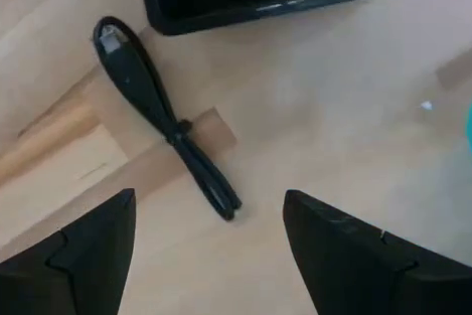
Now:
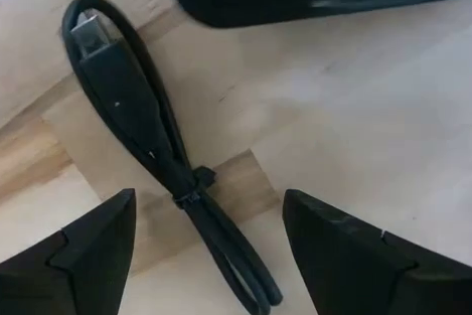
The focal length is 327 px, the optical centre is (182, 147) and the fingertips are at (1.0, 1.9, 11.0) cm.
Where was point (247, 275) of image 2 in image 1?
[220, 193]
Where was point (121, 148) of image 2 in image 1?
[132, 109]
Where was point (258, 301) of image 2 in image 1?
[226, 209]
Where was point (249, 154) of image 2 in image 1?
[213, 110]
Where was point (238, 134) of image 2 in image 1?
[205, 97]
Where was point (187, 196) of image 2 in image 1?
[175, 139]
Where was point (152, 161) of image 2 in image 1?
[152, 117]
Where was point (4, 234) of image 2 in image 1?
[58, 174]
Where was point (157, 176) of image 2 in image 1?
[156, 125]
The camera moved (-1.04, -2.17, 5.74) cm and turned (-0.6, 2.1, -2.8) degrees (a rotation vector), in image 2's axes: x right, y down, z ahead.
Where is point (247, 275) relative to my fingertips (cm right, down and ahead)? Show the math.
In image 1: (220, 193)
Lens distortion: small
With the camera's turn undone = (220, 193) rotated by (0.6, -2.1, 2.8) degrees = (206, 191)
Shift in y = 191 − 275 = -84 px
Pixels from centre = 191 − 147 = 44 px
Depth = (focal length × move down − pixels from centre × move ahead) ÷ shift = (327 × (-2.17) − 44 × 5.74) ÷ (-84) = (-709.59 − 252.56) ÷ (-84) = -962.15 ÷ (-84) = 11.5 cm
Right of the camera = (x − centre x) × depth ÷ focal length = (247 − 182) × 11.5 ÷ 327 = 2.3 cm
Down from the camera = (y − centre y) × depth ÷ focal length = (275 − 147) × 11.5 ÷ 327 = 4.5 cm
From the fingertips = (right, down, depth) − fingertips = (2.3, 4.5, 11.5) − (1.0, 1.9, 11.0) = (1.3, 2.6, 0.5) cm
Between the fingers? no
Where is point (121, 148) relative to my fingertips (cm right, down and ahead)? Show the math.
In image 1: (132, 109)
Lens distortion: small
With the camera's turn undone = (132, 109) rotated by (0.6, -2.1, 2.8) degrees = (122, 103)
Shift in y = 103 − 148 = -45 px
Pixels from centre = 103 − 147 = -44 px
Depth = (focal length × move down − pixels from centre × move ahead) ÷ shift = (327 × (-2.17) − (-44) × 5.74) ÷ (-45) = (-709.59 − (-252.56)) ÷ (-45) = -457.03 ÷ (-45) = 10.2 cm
Right of the camera = (x − centre x) × depth ÷ focal length = (121 − 182) × 10.2 ÷ 327 = -1.9 cm
Down from the camera = (y − centre y) × depth ÷ focal length = (148 − 147) × 10.2 ÷ 327 = 0.0 cm
From the fingertips = (right, down, depth) − fingertips = (-1.9, 0.0, 10.2) − (1.0, 1.9, 11.0) = (-2.9, -1.9, -0.8) cm
Between the fingers? no
